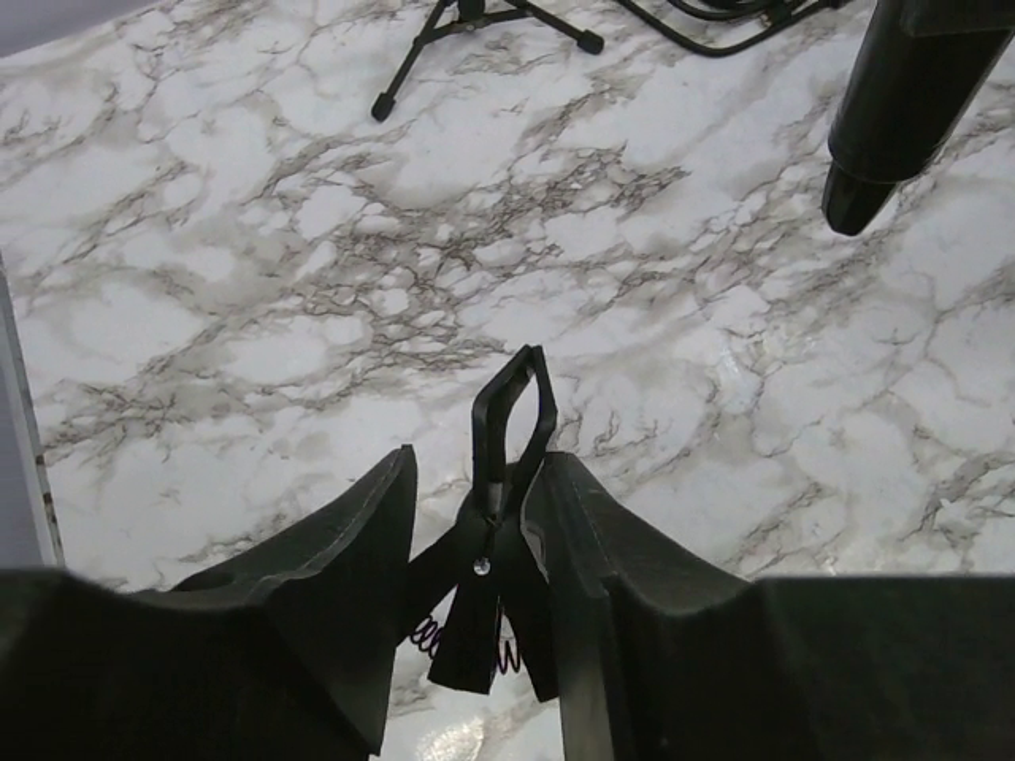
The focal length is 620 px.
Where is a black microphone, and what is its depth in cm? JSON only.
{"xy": [914, 80], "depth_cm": 15.7}
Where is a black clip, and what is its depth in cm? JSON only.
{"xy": [484, 558], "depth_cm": 14.6}
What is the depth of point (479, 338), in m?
0.475
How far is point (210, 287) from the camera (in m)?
0.492
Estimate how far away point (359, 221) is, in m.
0.499
